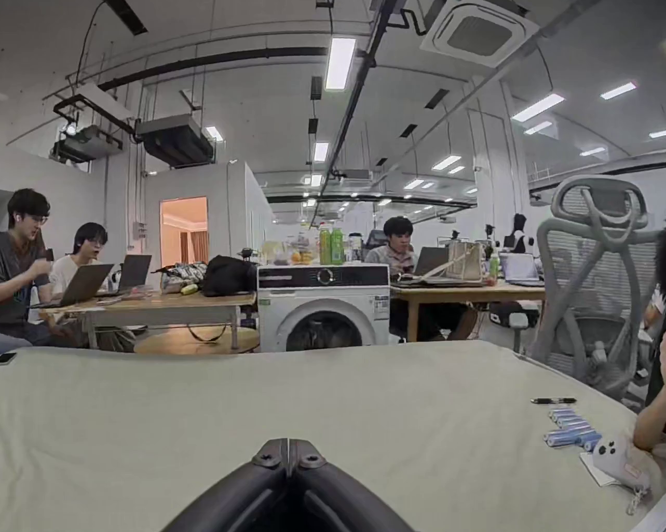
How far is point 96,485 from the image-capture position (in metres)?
0.227

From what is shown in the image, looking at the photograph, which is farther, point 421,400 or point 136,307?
point 136,307

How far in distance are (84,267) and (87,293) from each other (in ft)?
0.645

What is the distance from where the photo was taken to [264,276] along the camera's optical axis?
1.238 m

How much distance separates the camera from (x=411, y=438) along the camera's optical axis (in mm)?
425

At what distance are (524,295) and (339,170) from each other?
7.446 meters

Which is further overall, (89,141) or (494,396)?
(89,141)

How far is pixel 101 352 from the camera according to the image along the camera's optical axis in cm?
83.0

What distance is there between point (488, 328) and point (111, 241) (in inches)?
270.84

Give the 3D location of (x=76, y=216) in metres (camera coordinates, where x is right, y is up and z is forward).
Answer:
(-4.708, 1.166, 4.094)

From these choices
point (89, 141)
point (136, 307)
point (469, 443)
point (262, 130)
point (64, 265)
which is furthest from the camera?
point (262, 130)

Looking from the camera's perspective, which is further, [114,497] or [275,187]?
[275,187]

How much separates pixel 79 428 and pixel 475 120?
304.85 inches

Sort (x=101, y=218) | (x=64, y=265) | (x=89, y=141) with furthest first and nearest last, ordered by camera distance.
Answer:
(x=101, y=218), (x=89, y=141), (x=64, y=265)

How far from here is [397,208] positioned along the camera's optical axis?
823.1 centimetres

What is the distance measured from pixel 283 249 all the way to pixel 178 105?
6.400 metres

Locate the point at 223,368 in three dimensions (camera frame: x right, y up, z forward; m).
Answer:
(-0.309, -0.290, 0.761)

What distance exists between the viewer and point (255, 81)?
565.1 centimetres

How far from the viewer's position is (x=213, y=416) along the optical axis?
481mm

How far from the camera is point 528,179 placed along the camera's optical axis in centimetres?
589.1

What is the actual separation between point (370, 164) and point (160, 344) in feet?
26.107

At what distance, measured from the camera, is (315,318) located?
1276 mm

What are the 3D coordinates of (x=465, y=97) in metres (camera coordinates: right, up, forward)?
(2.837, 3.551, 5.255)
